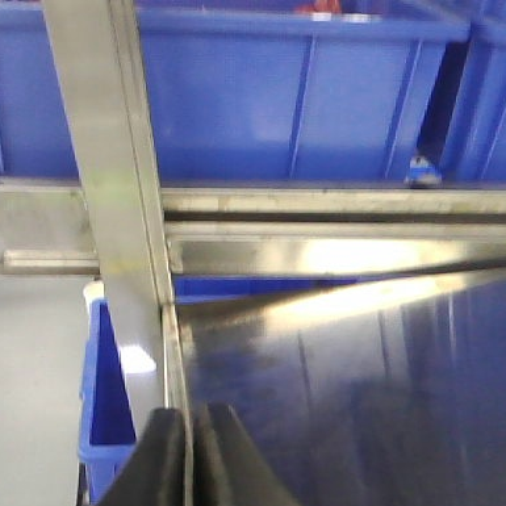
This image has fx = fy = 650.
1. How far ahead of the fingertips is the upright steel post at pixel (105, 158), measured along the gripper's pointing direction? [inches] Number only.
17.3
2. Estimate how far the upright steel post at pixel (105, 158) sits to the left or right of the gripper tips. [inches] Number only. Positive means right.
-2.4
